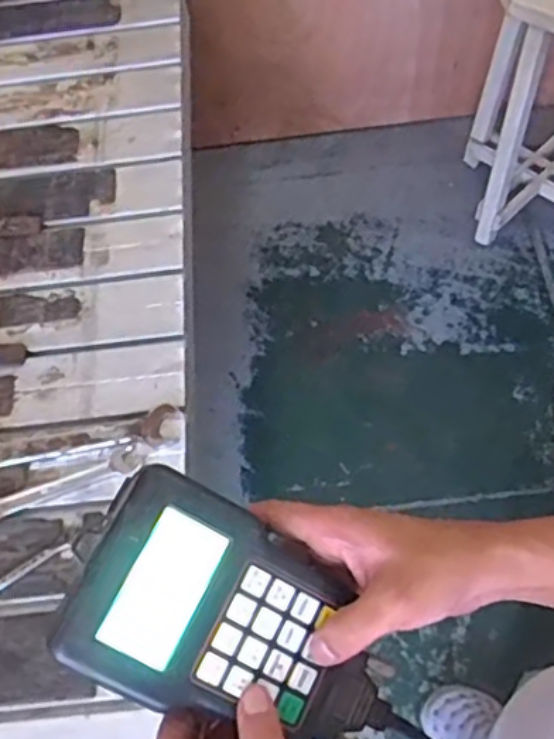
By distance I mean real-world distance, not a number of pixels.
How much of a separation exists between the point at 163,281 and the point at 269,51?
118.0cm

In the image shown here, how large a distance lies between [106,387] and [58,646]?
1.833 feet

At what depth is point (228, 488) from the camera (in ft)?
5.37

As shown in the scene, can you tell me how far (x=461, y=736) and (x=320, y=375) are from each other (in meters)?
0.76

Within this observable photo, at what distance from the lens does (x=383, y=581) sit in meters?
0.42

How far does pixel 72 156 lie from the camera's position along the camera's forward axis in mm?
1137

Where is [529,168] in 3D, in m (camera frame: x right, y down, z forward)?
(0.608, -0.484, 1.902)

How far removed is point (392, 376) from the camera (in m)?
1.74

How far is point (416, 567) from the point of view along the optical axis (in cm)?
42.0

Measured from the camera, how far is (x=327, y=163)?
203.0 centimetres

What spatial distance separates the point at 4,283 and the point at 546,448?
3.669ft

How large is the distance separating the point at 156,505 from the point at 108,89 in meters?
0.93

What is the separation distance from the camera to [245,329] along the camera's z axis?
1820mm

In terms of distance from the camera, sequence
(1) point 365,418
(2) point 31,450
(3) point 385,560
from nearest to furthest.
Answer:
(3) point 385,560 < (2) point 31,450 < (1) point 365,418

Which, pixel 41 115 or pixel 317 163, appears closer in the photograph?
pixel 41 115

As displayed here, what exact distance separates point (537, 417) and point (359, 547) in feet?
4.37

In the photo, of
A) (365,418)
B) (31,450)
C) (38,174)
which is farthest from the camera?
(365,418)

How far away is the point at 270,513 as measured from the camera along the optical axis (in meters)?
0.45

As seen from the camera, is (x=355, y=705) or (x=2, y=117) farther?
(x=2, y=117)

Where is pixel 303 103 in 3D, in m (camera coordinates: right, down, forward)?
(0.068, -0.689, 2.049)

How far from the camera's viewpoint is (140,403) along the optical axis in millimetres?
923

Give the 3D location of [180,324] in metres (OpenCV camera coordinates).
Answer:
(-0.118, -0.056, 0.976)

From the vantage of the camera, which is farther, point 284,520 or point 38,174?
point 38,174
